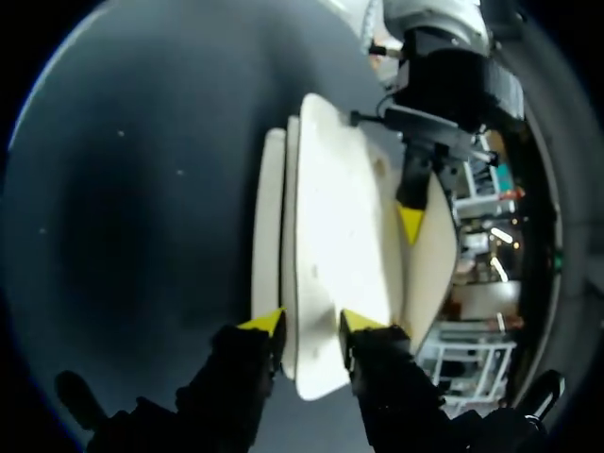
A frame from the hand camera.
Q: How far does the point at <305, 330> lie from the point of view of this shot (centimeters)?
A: 10.5cm
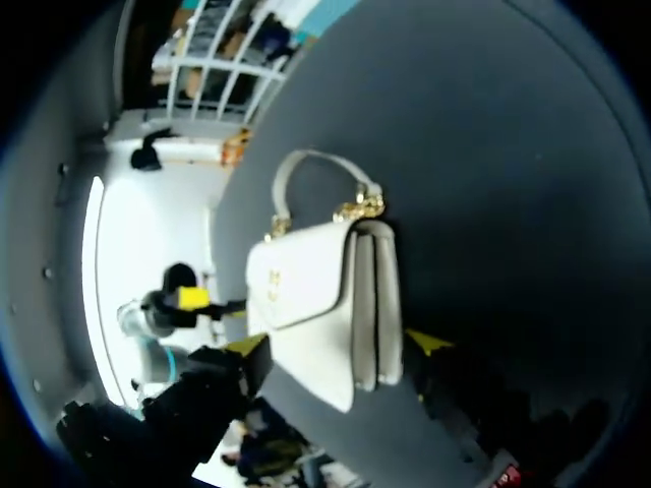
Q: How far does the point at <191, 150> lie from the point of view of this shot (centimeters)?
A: 244.6cm
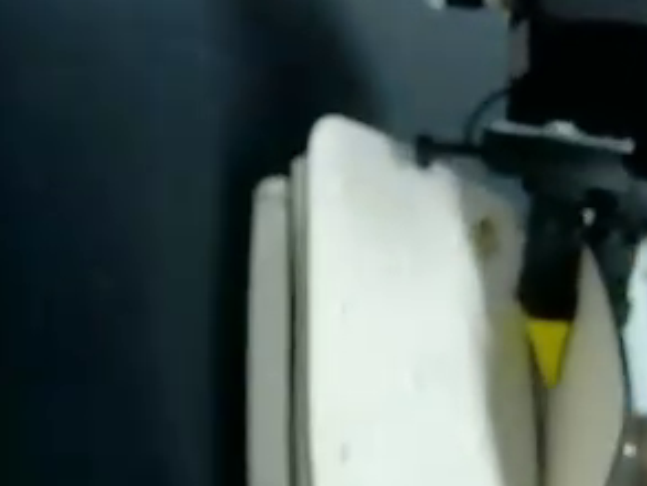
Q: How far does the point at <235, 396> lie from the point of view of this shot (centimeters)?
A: 18.2cm
